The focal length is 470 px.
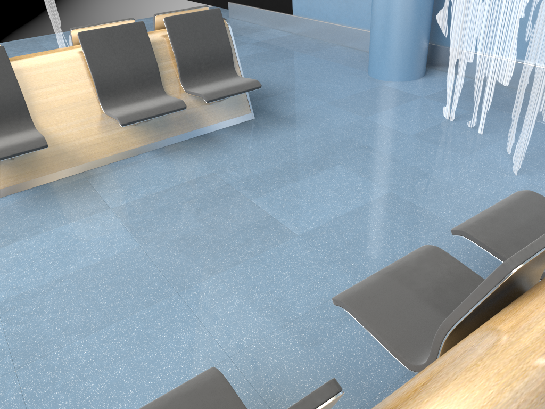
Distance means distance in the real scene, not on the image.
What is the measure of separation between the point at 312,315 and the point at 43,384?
114 cm

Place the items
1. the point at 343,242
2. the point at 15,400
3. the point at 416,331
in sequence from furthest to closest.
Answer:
the point at 343,242
the point at 15,400
the point at 416,331

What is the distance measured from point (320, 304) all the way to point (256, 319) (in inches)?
12.0

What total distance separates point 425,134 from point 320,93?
1.29 metres

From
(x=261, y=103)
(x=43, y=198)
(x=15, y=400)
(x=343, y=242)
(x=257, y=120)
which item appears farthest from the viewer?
(x=261, y=103)

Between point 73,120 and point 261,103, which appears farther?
point 261,103

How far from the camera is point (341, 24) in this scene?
19.7 ft

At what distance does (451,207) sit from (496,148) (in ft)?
3.07

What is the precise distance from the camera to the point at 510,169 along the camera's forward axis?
314 cm

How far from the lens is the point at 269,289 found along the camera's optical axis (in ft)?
7.45

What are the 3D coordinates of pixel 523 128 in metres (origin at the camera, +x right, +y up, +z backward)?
(1.57, 0.48, -2.95)

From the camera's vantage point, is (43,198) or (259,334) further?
(43,198)

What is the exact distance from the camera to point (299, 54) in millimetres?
5837

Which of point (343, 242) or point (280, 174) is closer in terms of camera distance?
point (343, 242)

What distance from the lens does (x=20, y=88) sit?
318cm

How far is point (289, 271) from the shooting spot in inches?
93.7

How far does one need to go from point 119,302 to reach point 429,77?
3.89 meters

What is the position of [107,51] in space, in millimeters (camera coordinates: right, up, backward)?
(-1186, 1098, -3386)

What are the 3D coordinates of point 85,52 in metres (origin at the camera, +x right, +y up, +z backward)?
(-1.31, 1.06, -3.31)

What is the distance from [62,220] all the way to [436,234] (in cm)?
221

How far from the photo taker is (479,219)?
1970 millimetres

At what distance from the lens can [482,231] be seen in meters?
1.90

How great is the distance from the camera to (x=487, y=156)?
3307 mm
